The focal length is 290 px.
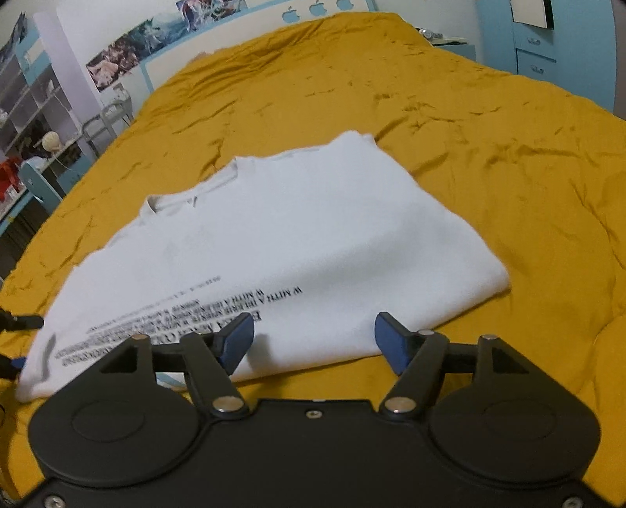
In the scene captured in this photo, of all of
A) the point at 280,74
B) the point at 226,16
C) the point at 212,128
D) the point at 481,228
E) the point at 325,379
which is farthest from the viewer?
the point at 226,16

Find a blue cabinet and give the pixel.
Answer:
(536, 43)

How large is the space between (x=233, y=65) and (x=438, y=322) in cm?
144.8

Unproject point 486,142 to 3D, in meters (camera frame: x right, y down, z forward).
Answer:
(0.186, -0.120, 0.258)

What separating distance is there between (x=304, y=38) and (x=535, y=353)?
1528mm

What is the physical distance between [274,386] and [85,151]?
6.324 ft

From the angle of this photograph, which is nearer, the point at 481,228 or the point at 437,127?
the point at 481,228

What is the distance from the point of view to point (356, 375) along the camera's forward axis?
13.9 centimetres

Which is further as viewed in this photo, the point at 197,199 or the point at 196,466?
the point at 197,199

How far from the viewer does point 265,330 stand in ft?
0.54

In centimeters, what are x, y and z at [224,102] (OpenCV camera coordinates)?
(-32.2, -54.2, 91.3)

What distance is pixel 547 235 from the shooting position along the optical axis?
15.0cm

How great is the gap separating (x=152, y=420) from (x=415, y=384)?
6.1 centimetres

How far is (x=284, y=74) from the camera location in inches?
38.12

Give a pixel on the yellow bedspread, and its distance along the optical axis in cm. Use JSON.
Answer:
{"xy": [489, 137], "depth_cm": 26.4}

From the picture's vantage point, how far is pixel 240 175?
36.2 centimetres

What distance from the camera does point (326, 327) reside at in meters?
0.16

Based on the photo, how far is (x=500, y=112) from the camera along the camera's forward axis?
1.017 feet

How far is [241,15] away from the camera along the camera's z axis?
123.1 centimetres
